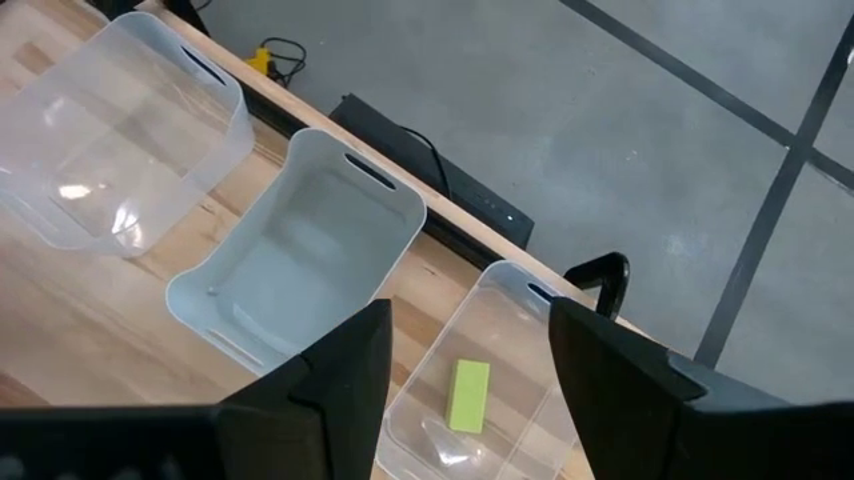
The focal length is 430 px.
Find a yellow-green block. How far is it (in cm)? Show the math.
Pixel: (470, 382)
Endpoints: (463, 430), (472, 362)
Size in the image = sqrt((472 - 463)^2 + (430 - 362)^2) = 69 px
Real size ≈ 5.9 cm
Depth = focal length * real size / size in the image = 430 * 5.9 / 69 = 36.8 cm
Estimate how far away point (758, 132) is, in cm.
163.3
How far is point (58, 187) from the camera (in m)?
0.421
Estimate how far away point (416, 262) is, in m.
0.447
